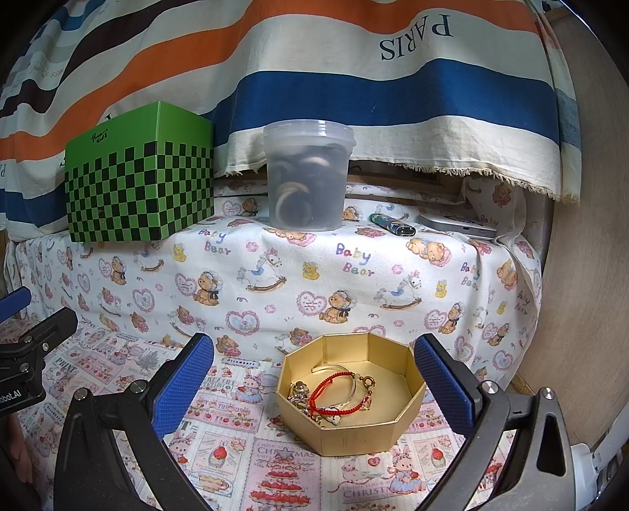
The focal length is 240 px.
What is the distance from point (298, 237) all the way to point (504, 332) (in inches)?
11.33

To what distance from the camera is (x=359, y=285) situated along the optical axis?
21.6 centimetres

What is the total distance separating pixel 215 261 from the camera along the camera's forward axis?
216mm

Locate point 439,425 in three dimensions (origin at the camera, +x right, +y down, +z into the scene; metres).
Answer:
(0.113, 0.145, 0.161)

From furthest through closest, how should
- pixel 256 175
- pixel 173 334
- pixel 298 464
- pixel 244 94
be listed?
1. pixel 256 175
2. pixel 173 334
3. pixel 244 94
4. pixel 298 464

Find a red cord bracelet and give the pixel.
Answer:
(334, 387)

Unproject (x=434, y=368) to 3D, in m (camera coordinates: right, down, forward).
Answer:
(0.049, 0.042, 0.084)

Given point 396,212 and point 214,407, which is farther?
point 396,212

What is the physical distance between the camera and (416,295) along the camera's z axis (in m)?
0.213

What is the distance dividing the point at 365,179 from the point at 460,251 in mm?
171

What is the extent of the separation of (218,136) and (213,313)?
22.1cm

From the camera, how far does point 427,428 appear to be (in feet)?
0.522

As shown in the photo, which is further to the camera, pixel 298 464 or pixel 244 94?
pixel 244 94

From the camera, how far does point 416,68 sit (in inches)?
7.10

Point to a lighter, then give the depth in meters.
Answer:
[393,225], 0.230 meters

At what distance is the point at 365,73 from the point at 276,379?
0.359 metres

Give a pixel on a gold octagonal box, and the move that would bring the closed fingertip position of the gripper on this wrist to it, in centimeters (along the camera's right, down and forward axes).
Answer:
(366, 436), offset (3.3, 7.8, -0.1)

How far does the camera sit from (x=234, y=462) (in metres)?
0.126

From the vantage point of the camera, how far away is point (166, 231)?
0.638 ft

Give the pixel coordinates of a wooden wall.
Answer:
(582, 275)

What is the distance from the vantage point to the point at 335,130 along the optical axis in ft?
0.633
